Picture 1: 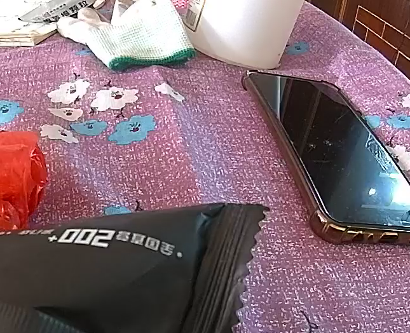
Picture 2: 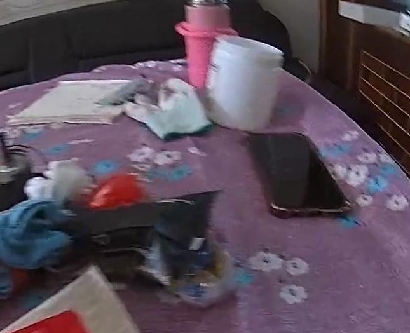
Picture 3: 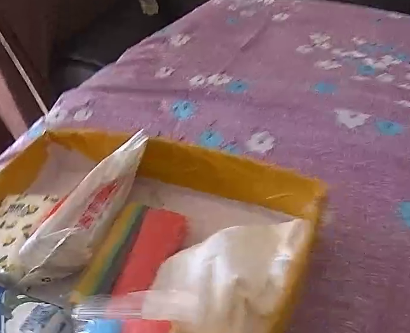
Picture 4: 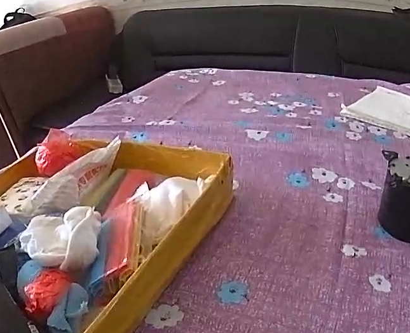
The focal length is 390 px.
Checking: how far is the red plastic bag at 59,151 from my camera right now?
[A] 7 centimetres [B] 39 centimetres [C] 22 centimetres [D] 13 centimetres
[B]
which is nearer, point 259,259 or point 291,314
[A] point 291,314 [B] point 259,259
[A]
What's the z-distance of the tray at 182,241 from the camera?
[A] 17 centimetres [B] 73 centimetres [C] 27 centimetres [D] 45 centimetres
[C]
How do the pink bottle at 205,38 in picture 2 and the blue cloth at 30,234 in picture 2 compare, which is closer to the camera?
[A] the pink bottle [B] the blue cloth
[B]
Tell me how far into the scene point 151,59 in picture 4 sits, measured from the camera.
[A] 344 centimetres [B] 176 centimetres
[B]
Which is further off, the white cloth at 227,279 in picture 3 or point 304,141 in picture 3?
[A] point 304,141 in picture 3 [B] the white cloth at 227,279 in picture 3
[A]
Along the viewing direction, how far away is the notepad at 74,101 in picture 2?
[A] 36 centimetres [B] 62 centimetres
[B]
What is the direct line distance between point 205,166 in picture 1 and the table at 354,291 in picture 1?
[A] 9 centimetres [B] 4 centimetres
[A]
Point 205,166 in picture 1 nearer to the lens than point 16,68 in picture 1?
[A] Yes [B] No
[A]
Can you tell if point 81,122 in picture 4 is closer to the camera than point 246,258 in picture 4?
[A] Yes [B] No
[B]
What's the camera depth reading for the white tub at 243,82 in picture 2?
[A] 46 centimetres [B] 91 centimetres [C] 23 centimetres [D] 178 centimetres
[A]
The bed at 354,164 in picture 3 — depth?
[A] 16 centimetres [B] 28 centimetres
[B]
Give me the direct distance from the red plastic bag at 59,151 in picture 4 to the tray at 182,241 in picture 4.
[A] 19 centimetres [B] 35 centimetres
[A]
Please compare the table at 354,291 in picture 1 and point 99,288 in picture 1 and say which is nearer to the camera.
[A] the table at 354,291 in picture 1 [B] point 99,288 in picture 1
[B]
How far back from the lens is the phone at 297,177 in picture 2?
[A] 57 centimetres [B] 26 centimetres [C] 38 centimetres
[C]
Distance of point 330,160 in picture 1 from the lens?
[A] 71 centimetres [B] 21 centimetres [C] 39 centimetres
[B]
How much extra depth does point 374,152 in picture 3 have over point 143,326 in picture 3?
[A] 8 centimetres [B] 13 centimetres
[B]
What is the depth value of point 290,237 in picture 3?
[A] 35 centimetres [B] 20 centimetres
[B]
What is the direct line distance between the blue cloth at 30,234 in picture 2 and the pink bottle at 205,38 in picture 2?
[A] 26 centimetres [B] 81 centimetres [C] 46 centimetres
[C]
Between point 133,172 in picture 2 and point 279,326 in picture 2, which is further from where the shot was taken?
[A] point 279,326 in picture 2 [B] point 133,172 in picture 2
[B]
